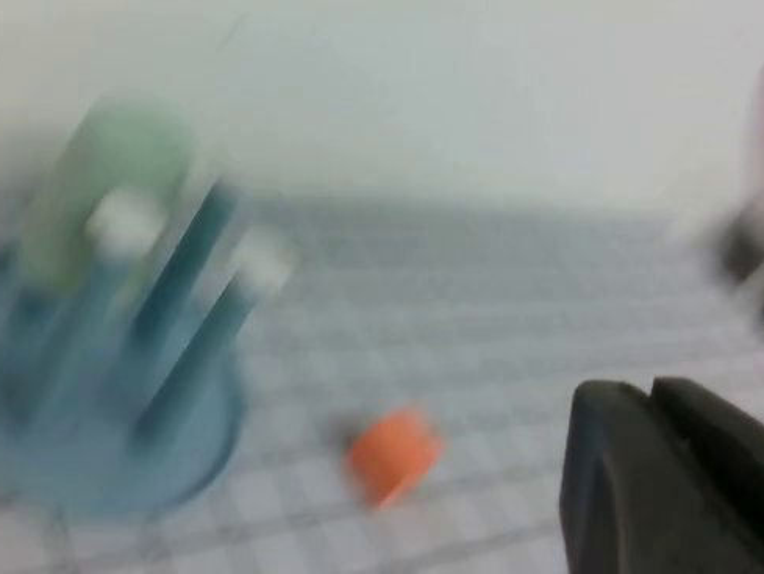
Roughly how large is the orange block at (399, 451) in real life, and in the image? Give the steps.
Actual size ≈ 5.7 cm
Endpoints: (360, 480), (430, 430)
Apparent size = √((430 - 360)² + (480 - 430)²) = 86 px
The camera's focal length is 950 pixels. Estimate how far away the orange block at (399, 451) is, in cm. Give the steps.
Depth = focal length × actual size / apparent size = 950 × 5.7 / 86 = 63.0 cm
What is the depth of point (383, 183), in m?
0.811
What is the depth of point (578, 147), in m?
0.877
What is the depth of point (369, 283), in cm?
80.7
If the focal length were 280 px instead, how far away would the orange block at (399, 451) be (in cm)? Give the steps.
Depth = focal length × actual size / apparent size = 280 × 5.7 / 86 = 18.6 cm
